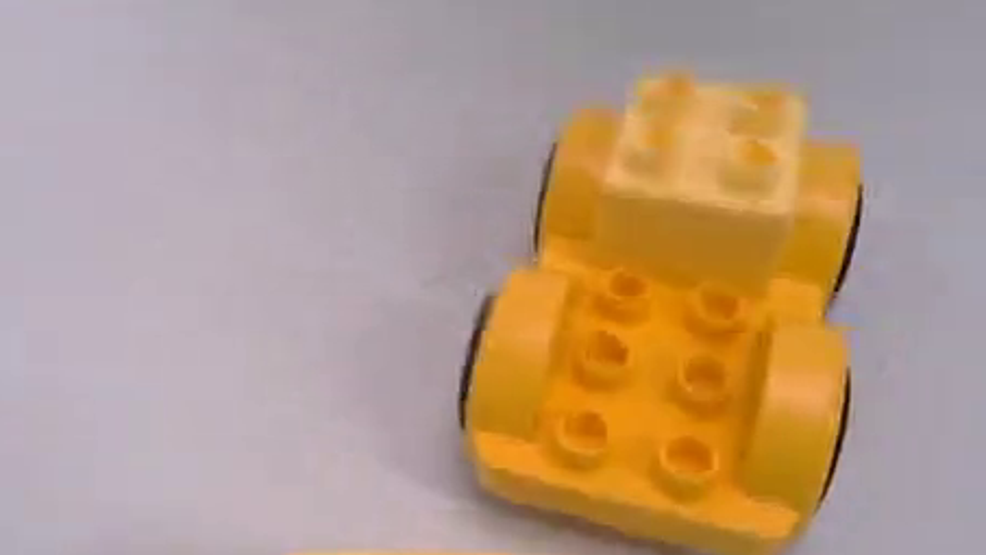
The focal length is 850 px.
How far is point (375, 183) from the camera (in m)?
0.210
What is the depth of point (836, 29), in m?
0.239
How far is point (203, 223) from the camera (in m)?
0.205
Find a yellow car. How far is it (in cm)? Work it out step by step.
Location: (656, 371)
Opposite edges: (525, 266), (846, 346)
Size in pixels = sqrt((846 - 525)^2 + (346 - 266)^2) = 331 px
Physical size: about 5.4 cm
Distance from the camera = focal length * physical size / size in pixels = 850 * 5.4 / 331 = 13.9 cm
